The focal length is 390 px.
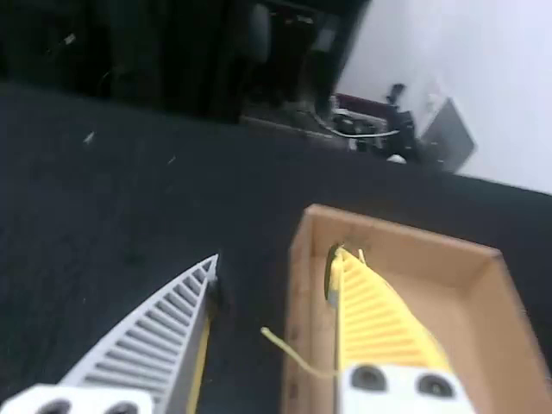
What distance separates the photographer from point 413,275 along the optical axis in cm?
32.3

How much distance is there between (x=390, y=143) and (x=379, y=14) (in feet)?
1.59

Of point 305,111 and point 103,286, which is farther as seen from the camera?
point 305,111

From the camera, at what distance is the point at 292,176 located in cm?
39.2

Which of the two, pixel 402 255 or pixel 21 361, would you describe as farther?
pixel 402 255

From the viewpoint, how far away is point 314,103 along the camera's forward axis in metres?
1.72

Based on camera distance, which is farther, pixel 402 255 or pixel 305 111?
pixel 305 111

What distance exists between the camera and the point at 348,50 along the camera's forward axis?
61.63 inches

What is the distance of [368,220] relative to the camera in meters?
0.30

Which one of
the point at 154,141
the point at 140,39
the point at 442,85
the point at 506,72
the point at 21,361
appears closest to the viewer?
the point at 21,361

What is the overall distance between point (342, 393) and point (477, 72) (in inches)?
54.55

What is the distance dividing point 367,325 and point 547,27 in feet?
3.90

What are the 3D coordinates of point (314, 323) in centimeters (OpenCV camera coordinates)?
(3.6, 8.9, 29.0)

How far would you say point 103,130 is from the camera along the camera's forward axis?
1.236 feet

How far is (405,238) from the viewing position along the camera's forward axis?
0.971 ft

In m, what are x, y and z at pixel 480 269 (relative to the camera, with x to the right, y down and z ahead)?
(0.168, 0.053, 0.308)

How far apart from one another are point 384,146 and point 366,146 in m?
0.07

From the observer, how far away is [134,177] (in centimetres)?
34.6

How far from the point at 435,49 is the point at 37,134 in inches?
58.95

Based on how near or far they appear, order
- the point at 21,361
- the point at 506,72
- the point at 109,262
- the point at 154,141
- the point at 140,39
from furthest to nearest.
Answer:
the point at 506,72 → the point at 140,39 → the point at 154,141 → the point at 109,262 → the point at 21,361

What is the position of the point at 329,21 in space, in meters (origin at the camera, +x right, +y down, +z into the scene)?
(0.239, -0.680, 1.492)

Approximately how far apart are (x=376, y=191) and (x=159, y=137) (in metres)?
0.23

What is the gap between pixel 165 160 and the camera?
1.206ft
